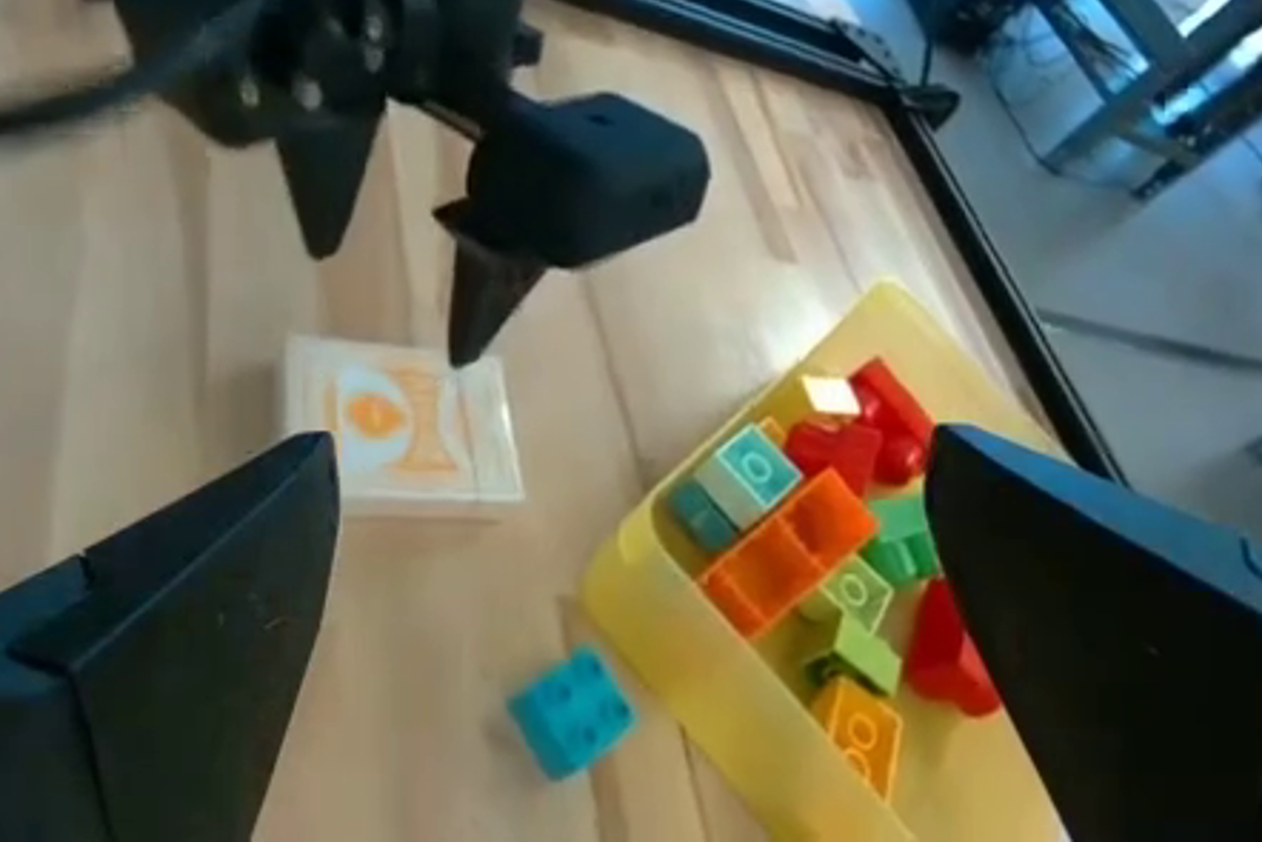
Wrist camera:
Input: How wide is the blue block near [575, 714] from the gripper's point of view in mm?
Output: About 36 mm
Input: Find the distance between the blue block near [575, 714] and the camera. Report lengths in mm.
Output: About 320 mm
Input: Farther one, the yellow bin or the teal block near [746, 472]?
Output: The teal block
